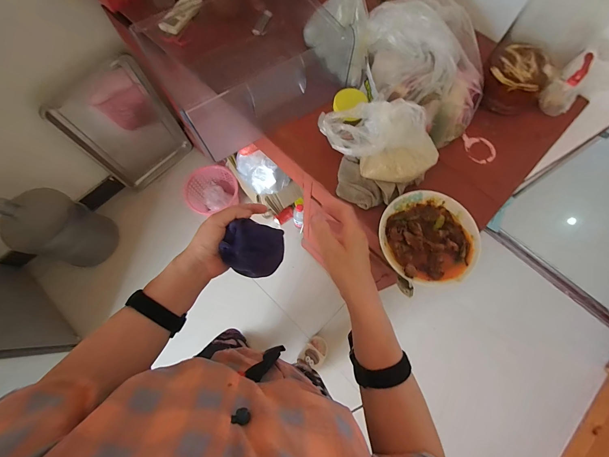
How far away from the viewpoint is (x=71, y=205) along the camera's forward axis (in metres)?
1.139

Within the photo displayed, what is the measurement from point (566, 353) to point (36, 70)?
8.971ft

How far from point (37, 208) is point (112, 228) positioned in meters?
0.308

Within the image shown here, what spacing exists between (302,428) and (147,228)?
5.604 ft

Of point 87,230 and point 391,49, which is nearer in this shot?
point 391,49

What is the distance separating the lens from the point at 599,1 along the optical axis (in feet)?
1.747

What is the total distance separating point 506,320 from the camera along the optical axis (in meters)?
1.751

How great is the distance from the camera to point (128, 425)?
0.243m

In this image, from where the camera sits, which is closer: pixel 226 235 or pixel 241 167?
pixel 226 235

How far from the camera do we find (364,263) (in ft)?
1.193

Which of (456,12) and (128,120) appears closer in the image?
(456,12)

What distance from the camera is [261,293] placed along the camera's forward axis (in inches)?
56.24

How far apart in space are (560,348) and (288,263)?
1530 mm

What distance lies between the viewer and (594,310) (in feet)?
4.904

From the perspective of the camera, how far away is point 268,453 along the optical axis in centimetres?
24.5

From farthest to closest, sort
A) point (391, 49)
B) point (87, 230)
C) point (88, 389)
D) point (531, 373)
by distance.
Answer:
point (531, 373) > point (87, 230) > point (391, 49) > point (88, 389)

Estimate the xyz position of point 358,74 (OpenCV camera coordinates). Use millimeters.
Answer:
(136, -384, 726)

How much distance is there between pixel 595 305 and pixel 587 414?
526 mm

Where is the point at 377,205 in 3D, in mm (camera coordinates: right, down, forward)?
(162, -52, 642)

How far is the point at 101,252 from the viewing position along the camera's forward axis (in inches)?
54.93

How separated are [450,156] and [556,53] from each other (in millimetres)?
287

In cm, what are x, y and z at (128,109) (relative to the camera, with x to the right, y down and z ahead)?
(-106.4, -71.9, 176.2)

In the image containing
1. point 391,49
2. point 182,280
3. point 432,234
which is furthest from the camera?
point 391,49
